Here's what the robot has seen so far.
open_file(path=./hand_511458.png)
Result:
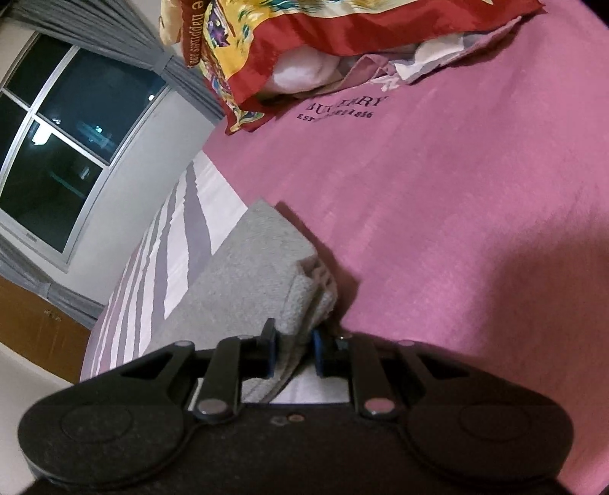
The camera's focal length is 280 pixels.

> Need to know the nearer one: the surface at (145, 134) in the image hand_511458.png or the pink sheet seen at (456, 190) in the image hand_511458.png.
pink sheet seen at (456, 190) in the image hand_511458.png
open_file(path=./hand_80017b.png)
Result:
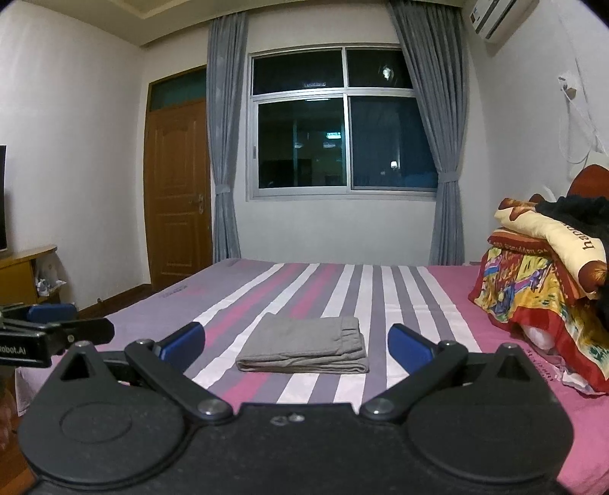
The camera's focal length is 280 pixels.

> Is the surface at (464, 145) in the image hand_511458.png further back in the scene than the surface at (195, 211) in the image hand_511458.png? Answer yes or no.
No
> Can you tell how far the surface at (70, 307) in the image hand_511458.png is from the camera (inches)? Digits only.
67.4
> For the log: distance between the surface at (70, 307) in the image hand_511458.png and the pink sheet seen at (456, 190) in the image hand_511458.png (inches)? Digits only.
99.1
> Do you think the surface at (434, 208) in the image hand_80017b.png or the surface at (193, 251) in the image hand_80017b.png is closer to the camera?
surface at (434, 208) in the image hand_80017b.png
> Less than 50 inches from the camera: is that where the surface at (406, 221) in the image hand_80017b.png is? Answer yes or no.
No
